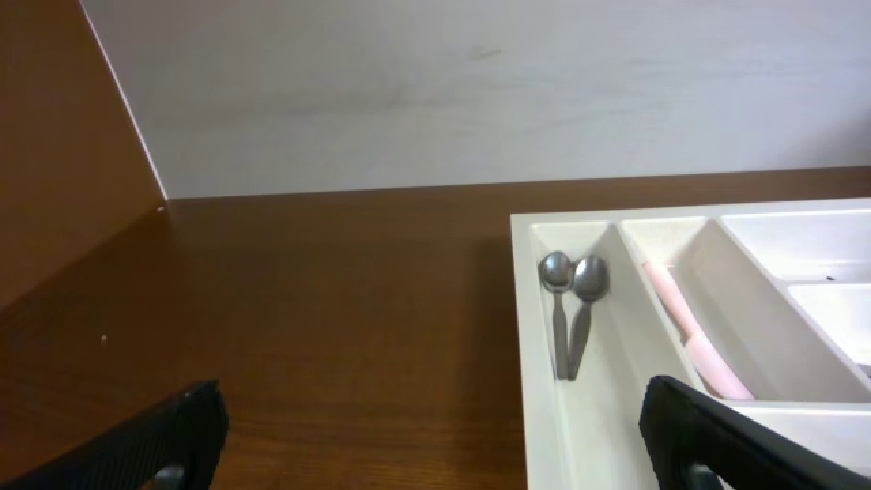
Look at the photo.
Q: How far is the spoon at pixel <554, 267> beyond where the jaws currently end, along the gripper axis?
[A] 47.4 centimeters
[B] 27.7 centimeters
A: B
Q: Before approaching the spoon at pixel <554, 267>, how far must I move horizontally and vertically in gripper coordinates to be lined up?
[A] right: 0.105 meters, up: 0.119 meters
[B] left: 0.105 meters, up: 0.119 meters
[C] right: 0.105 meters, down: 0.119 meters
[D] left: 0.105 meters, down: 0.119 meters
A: C
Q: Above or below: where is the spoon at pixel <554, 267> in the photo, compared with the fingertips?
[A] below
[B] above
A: B
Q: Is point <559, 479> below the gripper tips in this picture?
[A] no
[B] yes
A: B
